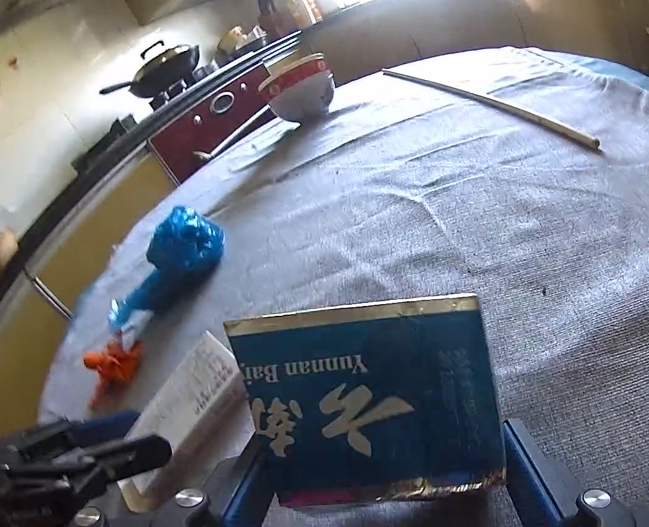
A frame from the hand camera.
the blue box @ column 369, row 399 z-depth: 0.089 meters
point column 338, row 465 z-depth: 0.087 meters
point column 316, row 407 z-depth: 0.091 meters
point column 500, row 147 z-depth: 0.266 meters
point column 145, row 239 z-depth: 0.602 meters
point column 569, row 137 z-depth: 0.236 meters
